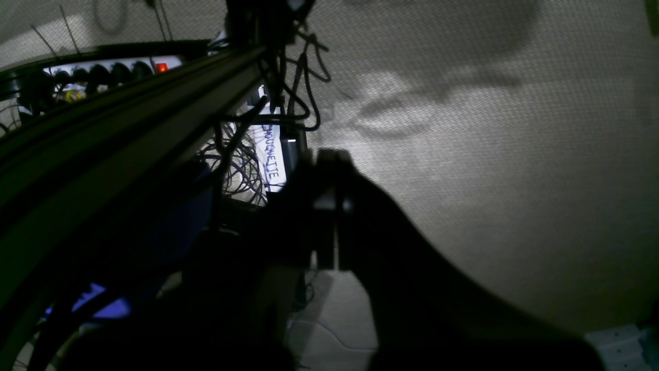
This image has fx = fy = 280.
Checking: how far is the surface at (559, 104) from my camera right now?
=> Roughly 62.8cm
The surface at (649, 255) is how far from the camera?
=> Roughly 82.8cm
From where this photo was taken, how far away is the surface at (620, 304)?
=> Roughly 92.8cm
